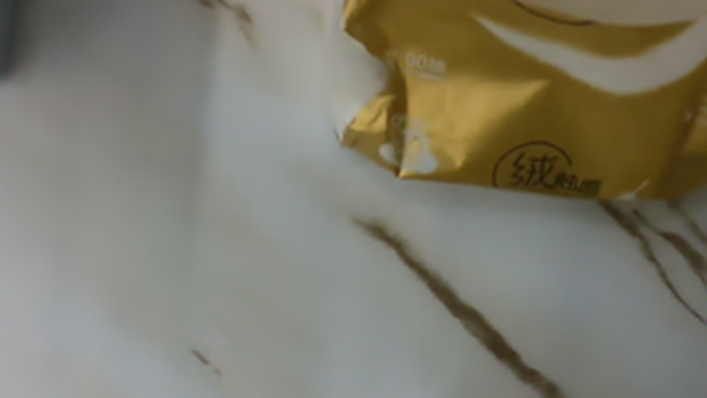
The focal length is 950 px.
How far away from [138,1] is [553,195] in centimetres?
14.1

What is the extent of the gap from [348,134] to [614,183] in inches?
3.01

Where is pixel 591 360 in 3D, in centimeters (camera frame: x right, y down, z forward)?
(7.4, 5.1, 29.6)

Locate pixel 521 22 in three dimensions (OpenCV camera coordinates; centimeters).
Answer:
(4.2, -4.4, 23.8)

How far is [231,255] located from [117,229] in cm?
3.6

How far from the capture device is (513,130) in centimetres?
26.5

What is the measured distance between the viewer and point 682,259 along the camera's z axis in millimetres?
296

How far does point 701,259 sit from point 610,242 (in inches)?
1.13

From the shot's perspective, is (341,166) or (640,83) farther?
(341,166)

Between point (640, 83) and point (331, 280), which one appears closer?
point (640, 83)

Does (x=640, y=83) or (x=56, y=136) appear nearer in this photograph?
(x=640, y=83)

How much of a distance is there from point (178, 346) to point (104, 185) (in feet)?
0.180

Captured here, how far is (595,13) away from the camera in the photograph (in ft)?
0.762

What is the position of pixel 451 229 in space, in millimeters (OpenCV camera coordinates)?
(31, 10, 296)

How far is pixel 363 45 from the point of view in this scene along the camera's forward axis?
25.6cm

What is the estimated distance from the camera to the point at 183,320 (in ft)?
0.974

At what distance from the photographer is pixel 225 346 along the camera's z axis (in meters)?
0.297

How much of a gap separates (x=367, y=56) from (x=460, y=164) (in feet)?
0.133

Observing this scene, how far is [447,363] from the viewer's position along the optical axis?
296 millimetres

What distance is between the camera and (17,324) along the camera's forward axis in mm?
297

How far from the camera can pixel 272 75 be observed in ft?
0.970
